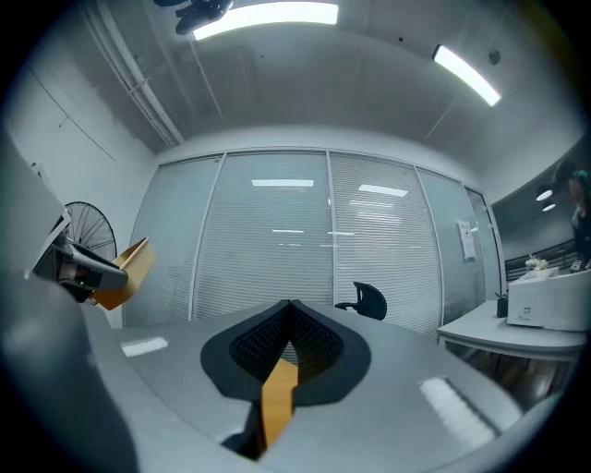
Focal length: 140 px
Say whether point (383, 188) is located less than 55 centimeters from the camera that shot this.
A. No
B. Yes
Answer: A. No
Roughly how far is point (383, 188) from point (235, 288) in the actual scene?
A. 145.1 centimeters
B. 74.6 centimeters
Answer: A. 145.1 centimeters
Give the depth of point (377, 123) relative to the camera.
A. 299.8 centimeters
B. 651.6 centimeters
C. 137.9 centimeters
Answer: C. 137.9 centimeters
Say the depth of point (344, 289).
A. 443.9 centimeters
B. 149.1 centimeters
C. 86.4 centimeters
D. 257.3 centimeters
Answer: C. 86.4 centimeters
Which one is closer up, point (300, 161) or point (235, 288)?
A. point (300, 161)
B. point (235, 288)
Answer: B. point (235, 288)
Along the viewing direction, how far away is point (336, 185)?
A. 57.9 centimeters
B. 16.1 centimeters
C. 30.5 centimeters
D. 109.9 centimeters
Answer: D. 109.9 centimeters
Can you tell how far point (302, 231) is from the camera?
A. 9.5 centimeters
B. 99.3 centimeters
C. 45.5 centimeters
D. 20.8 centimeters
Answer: B. 99.3 centimeters
